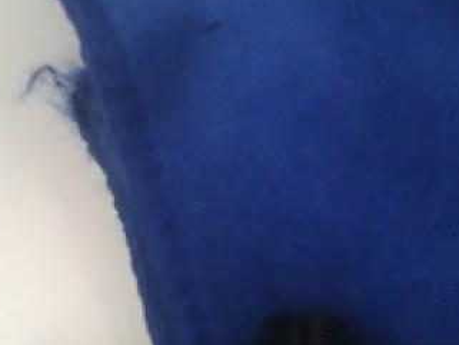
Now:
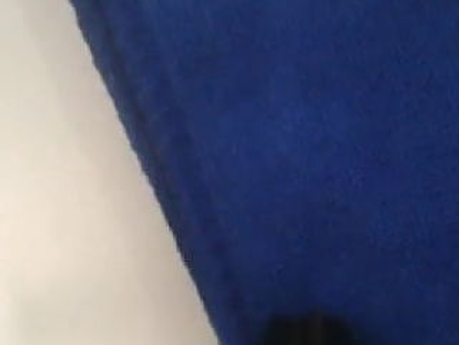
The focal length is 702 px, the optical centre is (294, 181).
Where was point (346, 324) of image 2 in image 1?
on the gripper
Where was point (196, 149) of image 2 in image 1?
out of view
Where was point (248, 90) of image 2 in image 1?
out of view
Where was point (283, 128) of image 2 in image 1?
out of view
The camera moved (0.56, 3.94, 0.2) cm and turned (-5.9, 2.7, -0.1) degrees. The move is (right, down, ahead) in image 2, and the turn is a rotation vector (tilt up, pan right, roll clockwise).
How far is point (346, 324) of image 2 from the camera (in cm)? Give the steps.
Same point in image 1: it moves with the camera, so can't triangulate
Depth by eye ≈ 12.0 cm
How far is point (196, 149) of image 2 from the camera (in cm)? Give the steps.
Same point in image 1: out of view, so can't triangulate
Depth by eye ≈ 11.7 cm
